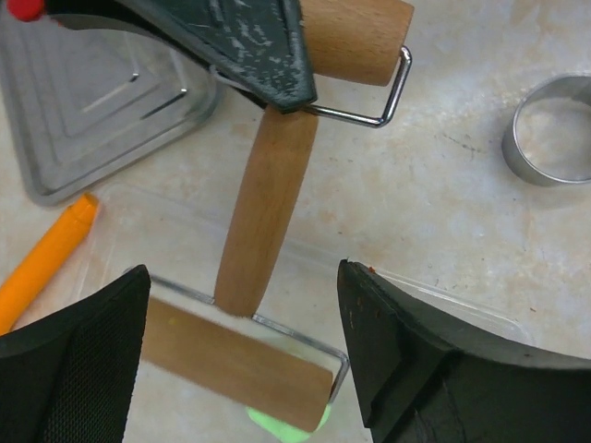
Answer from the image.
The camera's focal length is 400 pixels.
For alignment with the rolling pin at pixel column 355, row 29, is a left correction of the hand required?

No.

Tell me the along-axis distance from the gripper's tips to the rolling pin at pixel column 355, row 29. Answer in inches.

1.6 inches.

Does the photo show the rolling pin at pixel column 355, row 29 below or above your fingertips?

Above.

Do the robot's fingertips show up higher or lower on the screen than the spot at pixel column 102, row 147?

Lower.

